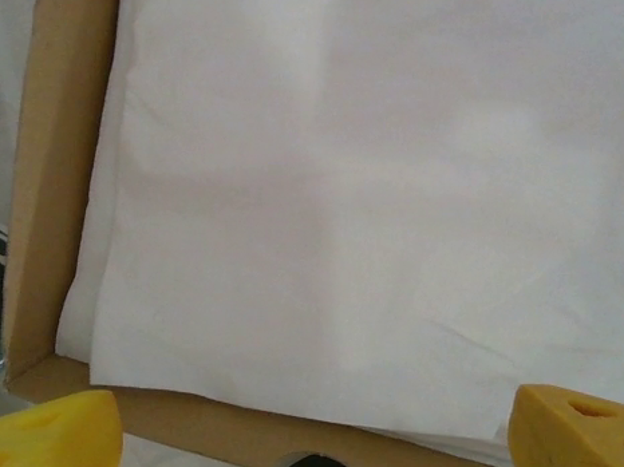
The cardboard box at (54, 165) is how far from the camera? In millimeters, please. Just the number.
166
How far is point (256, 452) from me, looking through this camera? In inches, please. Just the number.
6.7
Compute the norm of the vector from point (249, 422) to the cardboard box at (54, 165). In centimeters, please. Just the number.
10.6
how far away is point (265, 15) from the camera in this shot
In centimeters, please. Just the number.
15.8
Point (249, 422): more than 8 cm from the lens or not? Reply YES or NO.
YES.
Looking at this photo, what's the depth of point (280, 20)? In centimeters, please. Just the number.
15.8
